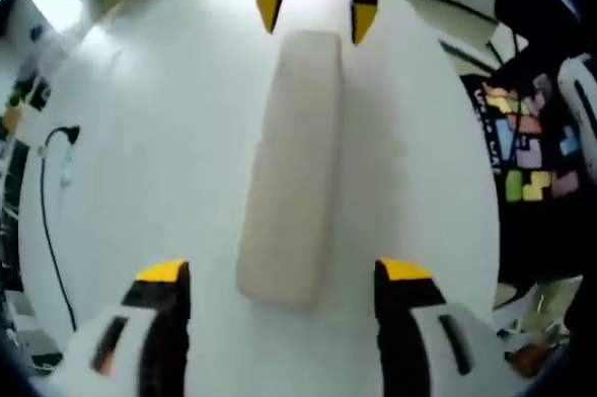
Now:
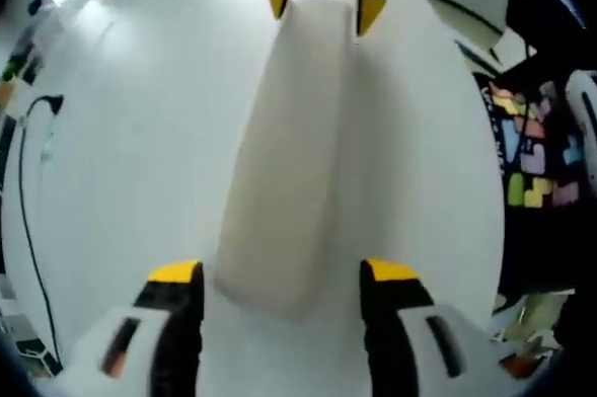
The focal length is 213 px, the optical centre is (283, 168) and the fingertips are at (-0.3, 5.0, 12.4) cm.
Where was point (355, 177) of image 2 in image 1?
[357, 187]
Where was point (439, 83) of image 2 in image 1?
[429, 92]
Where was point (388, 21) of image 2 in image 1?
[381, 29]
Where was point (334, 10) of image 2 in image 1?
[324, 41]
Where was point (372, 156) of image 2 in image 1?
[370, 168]
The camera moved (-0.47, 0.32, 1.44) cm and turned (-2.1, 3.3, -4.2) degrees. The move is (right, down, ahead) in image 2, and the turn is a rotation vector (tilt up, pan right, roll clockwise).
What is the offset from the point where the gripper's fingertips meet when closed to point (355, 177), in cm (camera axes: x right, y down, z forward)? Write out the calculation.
Match in image 1: (357, 187)
Lens distortion: too large to triangulate
Depth ≈ 13.2 cm
Right of the camera = (x − centre x) × depth ÷ focal length = (355 − 283) × 13.2 ÷ 213 = 4.5 cm
Down from the camera = (y − centre y) × depth ÷ focal length = (177 − 168) × 13.2 ÷ 213 = 0.6 cm
Offset = (right, down, depth) − fingertips = (4.5, 0.6, 13.2) − (-0.3, 5.0, 12.4) = (4.8, -4.4, 0.8) cm
Would closing now pinch that exact spot? no
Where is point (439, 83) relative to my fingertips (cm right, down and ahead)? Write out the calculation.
Match in image 1: (429, 92)
Lens distortion: too large to triangulate
Depth ≈ 14.8 cm
Right of the camera ≈ 14.7 cm
Down from the camera ≈ -8.0 cm
Offset = (right, down, depth) − fingertips = (14.7, -8.0, 14.8) − (-0.3, 5.0, 12.4) = (15.0, -13.0, 2.4) cm
Would closing now pinch that exact spot? no
